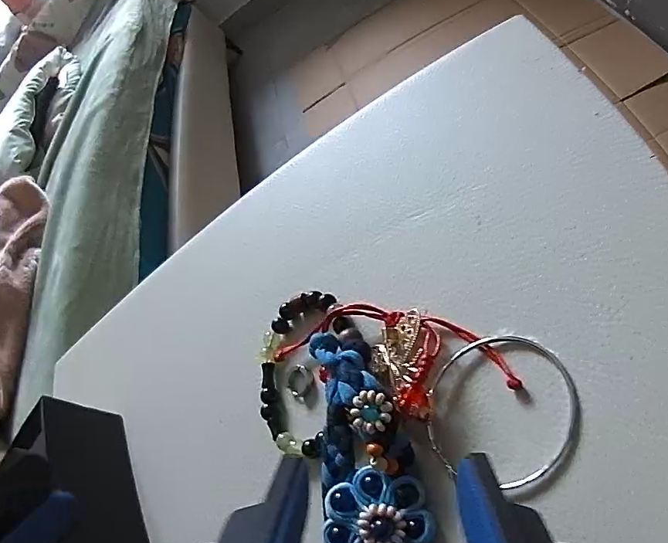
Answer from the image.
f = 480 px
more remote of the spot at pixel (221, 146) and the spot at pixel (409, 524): The spot at pixel (221, 146)
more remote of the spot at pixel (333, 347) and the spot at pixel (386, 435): The spot at pixel (333, 347)
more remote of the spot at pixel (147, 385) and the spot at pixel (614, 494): The spot at pixel (147, 385)
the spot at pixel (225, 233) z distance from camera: 27.8 cm
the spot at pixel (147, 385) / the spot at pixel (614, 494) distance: 25.5 cm
